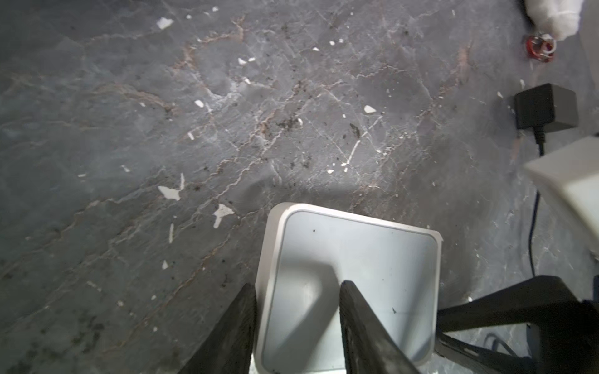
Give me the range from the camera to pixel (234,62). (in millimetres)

111 mm

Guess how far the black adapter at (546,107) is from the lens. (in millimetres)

189 mm

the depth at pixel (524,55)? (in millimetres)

225 mm

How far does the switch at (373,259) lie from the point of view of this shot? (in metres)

0.107 m

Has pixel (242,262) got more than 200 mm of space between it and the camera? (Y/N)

N

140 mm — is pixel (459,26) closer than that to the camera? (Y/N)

N

